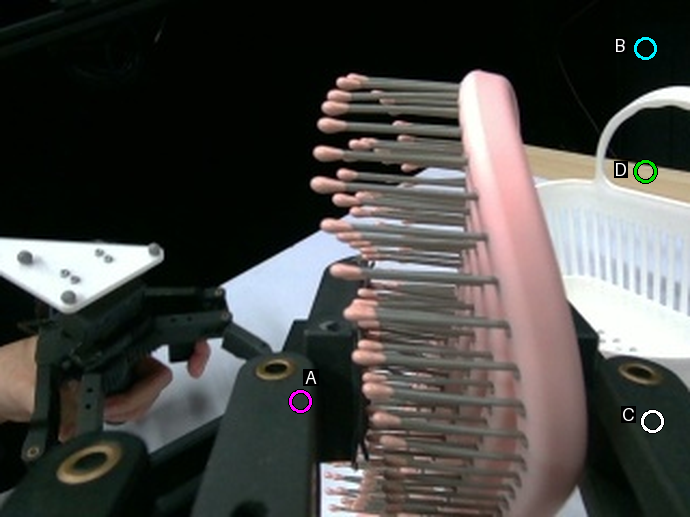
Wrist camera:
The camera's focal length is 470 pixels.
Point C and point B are 135.8 centimeters apart.
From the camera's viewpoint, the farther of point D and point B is point B.
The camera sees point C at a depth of 5.6 centimeters.
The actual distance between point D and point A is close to 53.2 centimeters.
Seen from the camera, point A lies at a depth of 6.4 centimeters.
